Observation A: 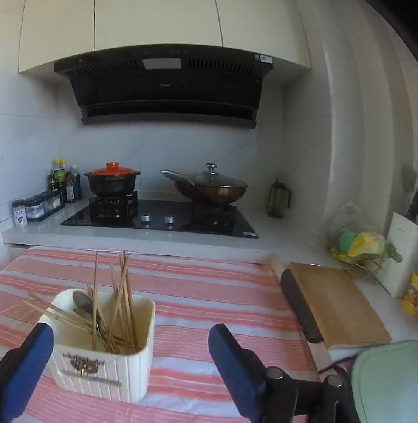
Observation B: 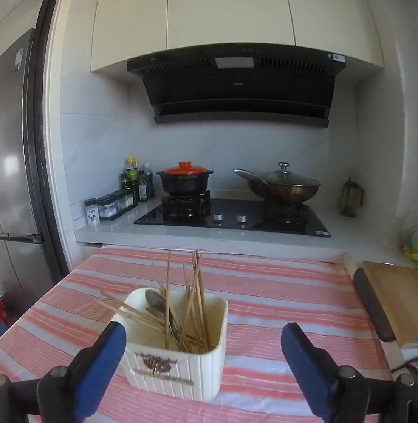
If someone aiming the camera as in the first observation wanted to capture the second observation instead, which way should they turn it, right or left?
Left
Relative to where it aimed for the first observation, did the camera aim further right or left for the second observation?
Left
